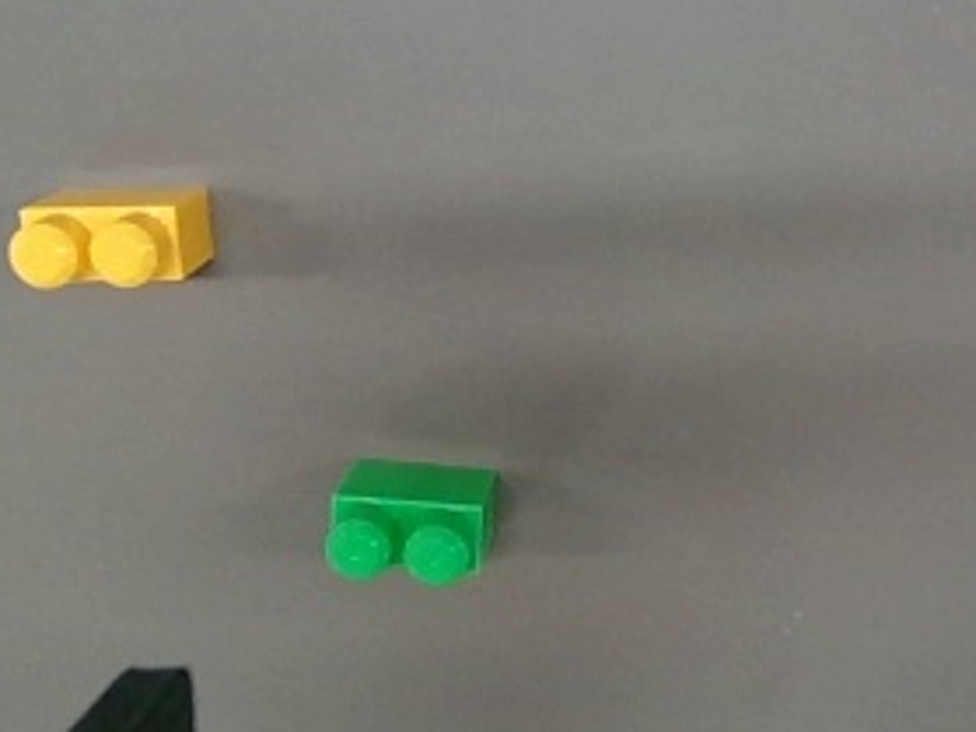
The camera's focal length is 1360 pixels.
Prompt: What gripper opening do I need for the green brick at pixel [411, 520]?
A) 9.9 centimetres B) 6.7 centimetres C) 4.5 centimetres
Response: B

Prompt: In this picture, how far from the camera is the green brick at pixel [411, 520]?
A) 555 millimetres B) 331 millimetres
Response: A

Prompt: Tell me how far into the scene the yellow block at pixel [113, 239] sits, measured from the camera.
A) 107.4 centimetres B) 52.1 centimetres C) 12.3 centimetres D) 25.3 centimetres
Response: B

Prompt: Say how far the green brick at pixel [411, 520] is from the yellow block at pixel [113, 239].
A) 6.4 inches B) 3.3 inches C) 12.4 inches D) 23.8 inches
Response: A

